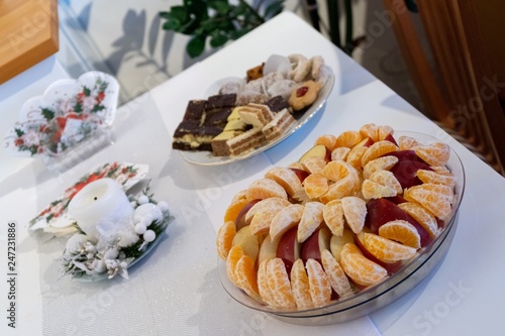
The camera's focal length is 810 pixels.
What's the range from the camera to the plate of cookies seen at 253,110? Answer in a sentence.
The plate of cookies seen at 253,110 appears at a camera distance of 112.1 cm.

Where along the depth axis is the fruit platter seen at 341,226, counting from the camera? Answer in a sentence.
The fruit platter seen at 341,226 lies at roughly 81.1 cm from the camera.

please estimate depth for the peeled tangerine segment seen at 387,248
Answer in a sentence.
The picture puts the peeled tangerine segment seen at 387,248 at a depth of 78.4 cm.

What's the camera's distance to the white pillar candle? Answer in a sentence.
The range from the camera to the white pillar candle is 102.4 cm.

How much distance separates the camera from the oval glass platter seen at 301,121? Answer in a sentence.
The distance from the camera to the oval glass platter seen at 301,121 comes out to 111.3 cm.

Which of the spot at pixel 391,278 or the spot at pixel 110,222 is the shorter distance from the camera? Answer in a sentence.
Between the spot at pixel 391,278 and the spot at pixel 110,222, the one closer to the camera is the spot at pixel 391,278.

